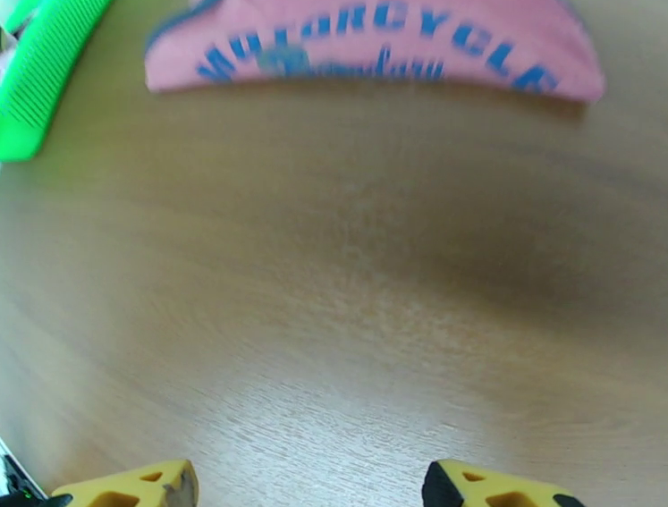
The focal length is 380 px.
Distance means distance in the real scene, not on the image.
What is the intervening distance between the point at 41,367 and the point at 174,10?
14.94 inches

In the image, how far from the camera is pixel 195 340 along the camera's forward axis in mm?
222

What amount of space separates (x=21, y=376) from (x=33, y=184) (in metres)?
0.221

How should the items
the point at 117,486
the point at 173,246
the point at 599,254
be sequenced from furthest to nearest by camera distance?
the point at 173,246 → the point at 599,254 → the point at 117,486

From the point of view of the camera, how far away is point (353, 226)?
203 millimetres

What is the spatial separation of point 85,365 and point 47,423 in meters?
0.120

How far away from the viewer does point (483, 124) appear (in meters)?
0.189

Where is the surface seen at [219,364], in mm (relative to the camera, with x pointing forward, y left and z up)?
(216, 70, -67)

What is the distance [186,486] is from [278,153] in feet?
0.620

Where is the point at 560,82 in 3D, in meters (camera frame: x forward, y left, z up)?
(0.165, -0.129, 0.100)

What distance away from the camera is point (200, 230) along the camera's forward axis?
0.757ft

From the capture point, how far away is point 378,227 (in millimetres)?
199

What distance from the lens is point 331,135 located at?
0.213 metres

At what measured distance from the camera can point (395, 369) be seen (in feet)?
0.612

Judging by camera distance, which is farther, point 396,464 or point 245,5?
point 245,5

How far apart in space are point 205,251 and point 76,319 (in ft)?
0.507

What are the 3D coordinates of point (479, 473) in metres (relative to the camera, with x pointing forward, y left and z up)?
(0.074, -0.036, -0.052)

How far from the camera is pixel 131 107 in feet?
0.889

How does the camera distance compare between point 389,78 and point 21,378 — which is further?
point 21,378

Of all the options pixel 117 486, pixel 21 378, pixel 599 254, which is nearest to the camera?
pixel 117 486

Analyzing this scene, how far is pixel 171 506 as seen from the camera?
6.2 centimetres

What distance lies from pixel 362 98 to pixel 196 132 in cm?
11.8
